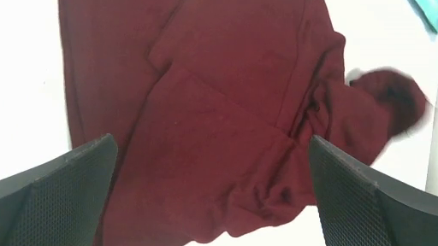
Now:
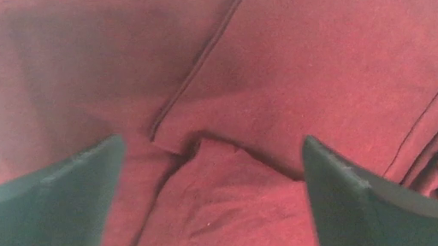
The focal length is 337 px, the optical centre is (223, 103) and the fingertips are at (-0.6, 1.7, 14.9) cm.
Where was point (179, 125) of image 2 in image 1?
[160, 53]
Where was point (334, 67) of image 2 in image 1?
[236, 36]
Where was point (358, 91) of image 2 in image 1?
[250, 51]
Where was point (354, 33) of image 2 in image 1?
[244, 19]
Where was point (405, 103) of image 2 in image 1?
[278, 67]
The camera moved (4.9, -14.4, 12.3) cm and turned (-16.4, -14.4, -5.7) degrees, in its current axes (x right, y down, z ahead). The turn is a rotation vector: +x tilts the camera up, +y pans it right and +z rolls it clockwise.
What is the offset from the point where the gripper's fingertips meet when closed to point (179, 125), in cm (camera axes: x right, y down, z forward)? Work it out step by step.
Same point in image 1: (160, 53)
Lens distortion: small
Without the rotation = (160, 53) rotated by (16.4, 14.4, 5.7) degrees = (255, -54)
Disparity in y = -54 - 125 = -179 px
Pixels from centre = -54 - 103 = -157 px
Depth = (focal length * move down - pixels from centre * move ahead) / disparity = (337 * (-14.4) - (-157) * 12.3) / (-179) = (-4852.8 - (-1931.1)) / (-179) = -2921.7 / (-179) = 16.3 cm
Right of the camera = (x - centre x) * depth / focal length = (179 - 223) * 16.3 / 337 = -2.1 cm
Down from the camera = (y - centre y) * depth / focal length = (125 - 103) * 16.3 / 337 = 1.1 cm
Offset = (right, down, depth) - fingertips = (-2.1, 1.1, 16.3) - (-0.6, 1.7, 14.9) = (-1.5, -0.6, 1.4) cm
Between the fingers? maybe
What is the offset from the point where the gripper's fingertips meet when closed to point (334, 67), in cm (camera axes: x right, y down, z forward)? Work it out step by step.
Same point in image 1: (236, 36)
Lens distortion: small
Without the rotation = (236, 36) rotated by (16.4, 14.4, 5.7) degrees = (344, -74)
Disparity in y = -74 - 67 = -141 px
Pixels from centre = -74 - 103 = -177 px
Depth = (focal length * move down - pixels from centre * move ahead) / disparity = (337 * (-14.4) - (-177) * 12.3) / (-141) = (-4852.8 - (-2177.1)) / (-141) = -2675.7 / (-141) = 19.0 cm
Right of the camera = (x - centre x) * depth / focal length = (334 - 223) * 19.0 / 337 = 6.3 cm
Down from the camera = (y - centre y) * depth / focal length = (67 - 103) * 19.0 / 337 = -2.0 cm
Offset = (right, down, depth) - fingertips = (6.3, -2.0, 19.0) - (-0.6, 1.7, 14.9) = (6.9, -3.7, 4.1) cm
Between the fingers? no
